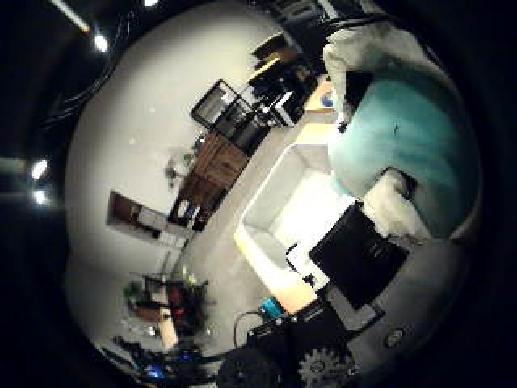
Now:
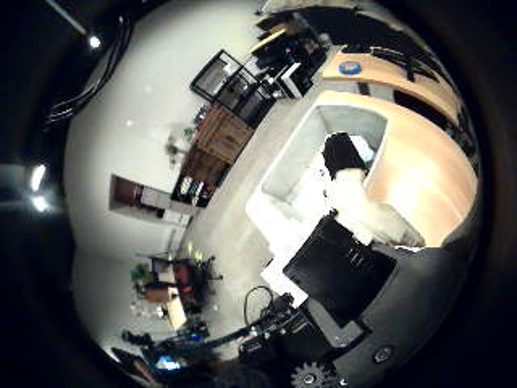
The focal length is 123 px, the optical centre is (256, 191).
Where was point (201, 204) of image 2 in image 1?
[197, 228]
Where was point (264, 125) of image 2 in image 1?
[258, 153]
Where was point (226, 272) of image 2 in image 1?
[220, 297]
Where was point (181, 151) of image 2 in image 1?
[180, 175]
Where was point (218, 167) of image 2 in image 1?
[215, 192]
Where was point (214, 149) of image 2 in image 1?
[211, 175]
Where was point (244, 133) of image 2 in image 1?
[240, 160]
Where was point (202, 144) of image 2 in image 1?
[200, 170]
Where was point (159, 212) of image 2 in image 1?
[155, 233]
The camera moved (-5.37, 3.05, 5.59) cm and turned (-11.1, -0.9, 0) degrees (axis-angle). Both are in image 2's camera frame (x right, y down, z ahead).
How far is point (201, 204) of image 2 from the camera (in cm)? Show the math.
In image 1: (197, 228)
Lens distortion: too large to triangulate
Depth by eye ≈ 268.3 cm
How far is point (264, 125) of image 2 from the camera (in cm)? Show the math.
In image 1: (258, 153)
Lens distortion: too large to triangulate
Depth by eye ≈ 216.4 cm
